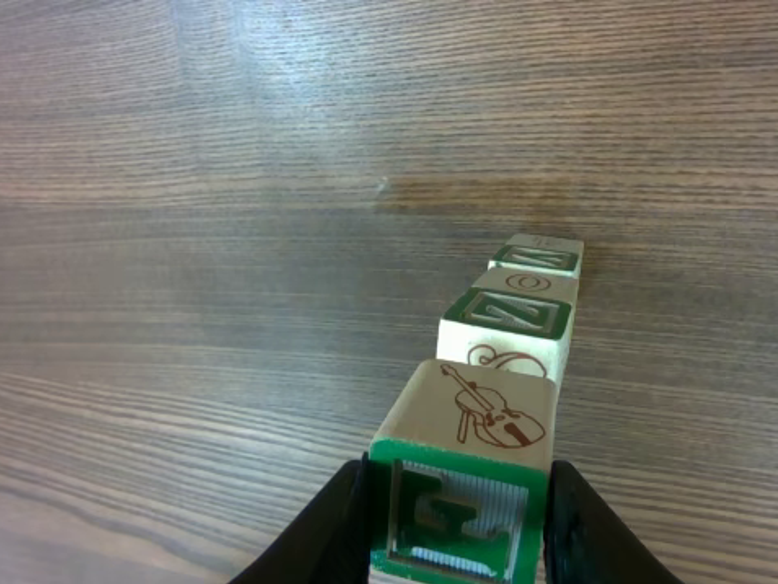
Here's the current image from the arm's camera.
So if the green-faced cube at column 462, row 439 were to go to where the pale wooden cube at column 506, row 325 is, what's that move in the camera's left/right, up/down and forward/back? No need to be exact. right 1 cm / up 2 cm / forward 4 cm
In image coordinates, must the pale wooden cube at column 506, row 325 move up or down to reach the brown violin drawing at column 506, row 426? down
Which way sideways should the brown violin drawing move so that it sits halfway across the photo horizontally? left
